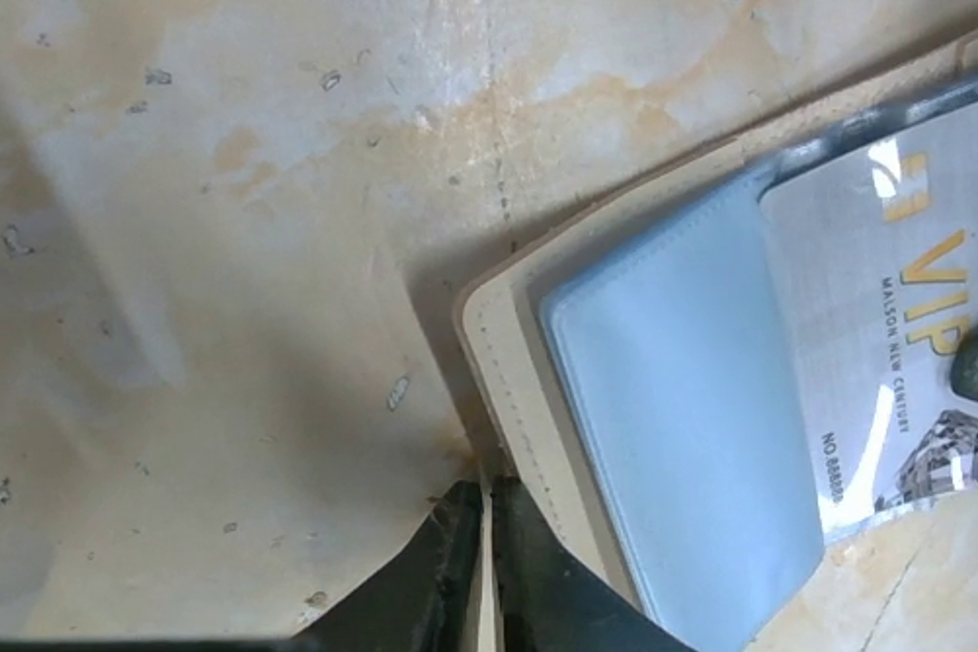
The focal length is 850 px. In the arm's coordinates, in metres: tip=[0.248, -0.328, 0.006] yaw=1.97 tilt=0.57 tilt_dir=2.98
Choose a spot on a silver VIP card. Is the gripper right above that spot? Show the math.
Silver VIP card: at (920, 243)
Spot straight below the gripper: (476, 489)
Offset right in the image ≈ 0.083 m
Offset up in the image ≈ 0.041 m
Image right, in the arm's axes = (cos(yaw), sin(yaw)) = (cos(1.97), sin(1.97)) = (-0.389, 0.921)
Image up, in the arm's axes = (-sin(yaw), cos(yaw)) = (-0.921, -0.389)
Move = offset right × image right + offset up × image up = 0.083 × (-0.389, 0.921) + 0.041 × (-0.921, -0.389) = (-0.070, 0.060) m
New position = tip + move = (0.248, -0.328) + (-0.070, 0.060) = (0.178, -0.268) m
Distance to move = √((-0.070)² + 0.060²) = 0.092 m
Lined up (within 0.02 m)? 0.092 ≥ 0.02, so no
